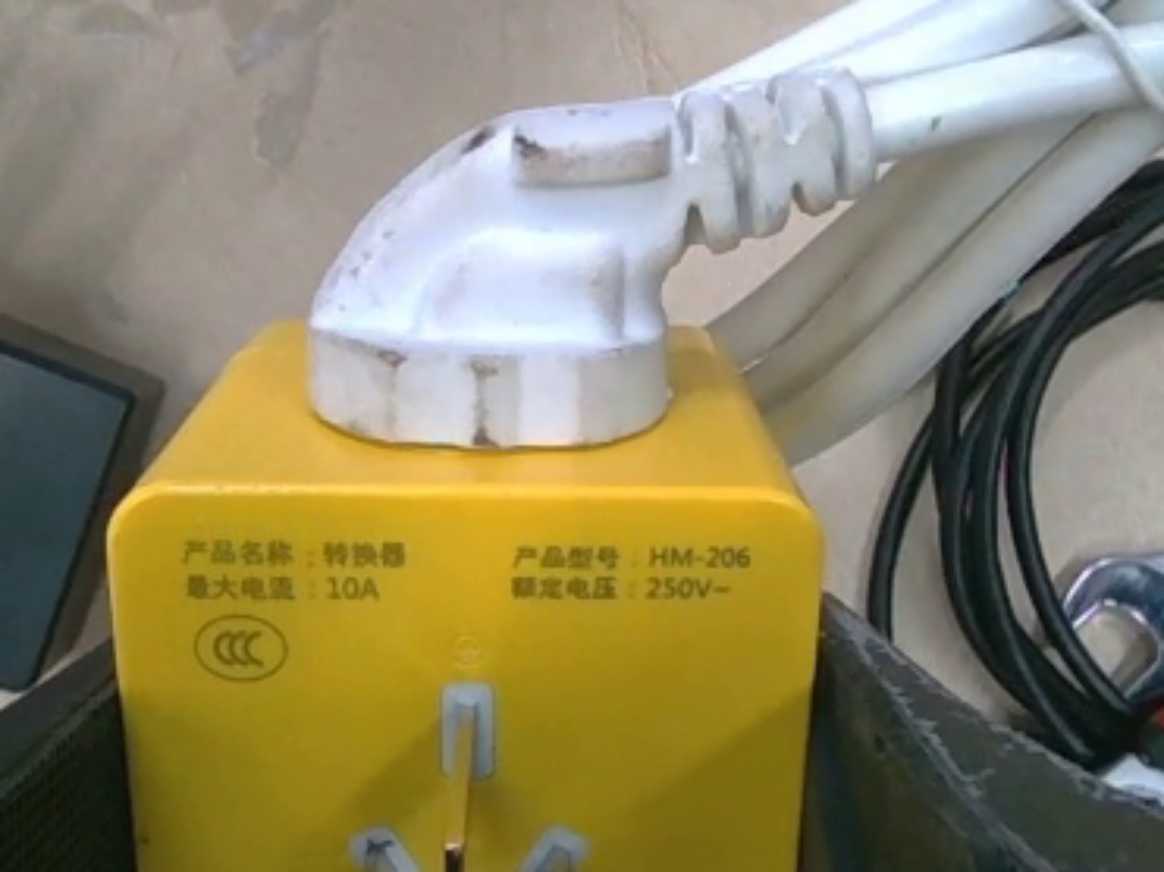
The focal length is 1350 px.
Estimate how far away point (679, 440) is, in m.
0.119
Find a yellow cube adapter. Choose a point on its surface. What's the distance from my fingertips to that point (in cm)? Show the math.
Where the fingertips would meet: at (503, 616), depth ≈ 14.8 cm
Yellow cube adapter: at (469, 647), depth ≈ 11.2 cm
Forward = object depth - fingertip depth = 11.2 - 14.8 = -3.6 cm
Right of the fingertips ≈ -0.1 cm
Down from the fingertips ≈ -0.3 cm
Straight-line distance = √(forward² + right² + down²) = √((-3.6)² + (-0.1)² + (-0.3)²) = 3.6 cm
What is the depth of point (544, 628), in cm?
11.2
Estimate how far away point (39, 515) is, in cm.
28.2
